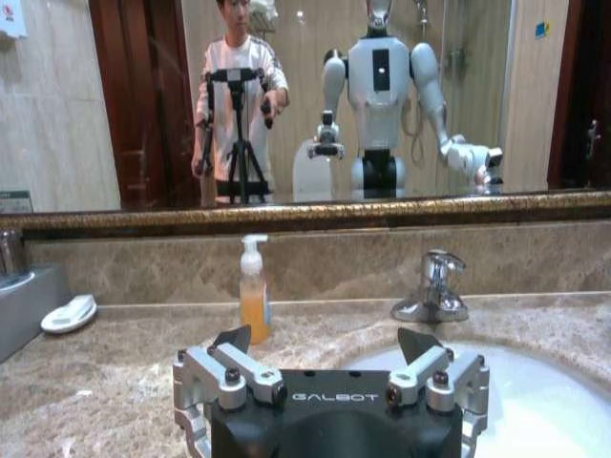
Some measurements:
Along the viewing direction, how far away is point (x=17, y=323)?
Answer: 24 in or so.
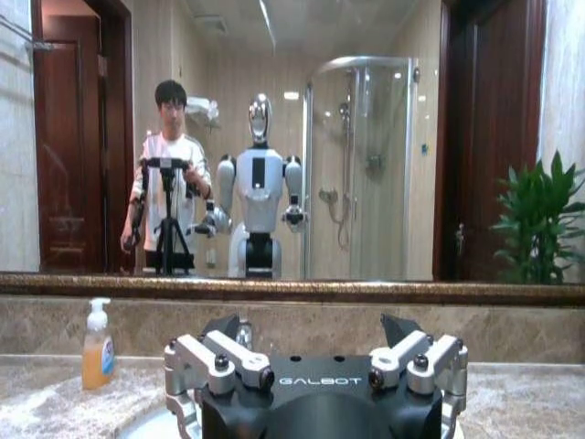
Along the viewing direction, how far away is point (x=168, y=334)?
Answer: 33 in or so.
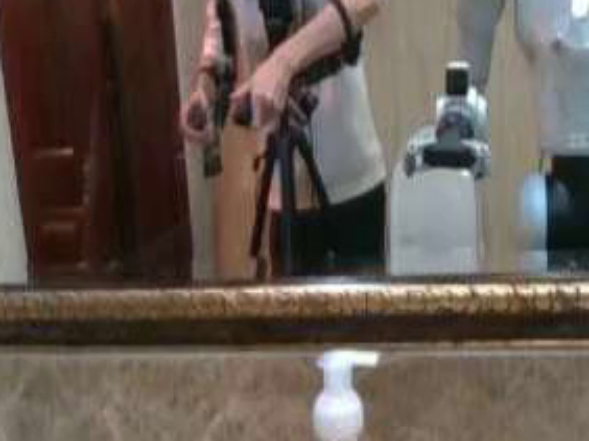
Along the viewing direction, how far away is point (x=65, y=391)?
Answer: 28 in or so.
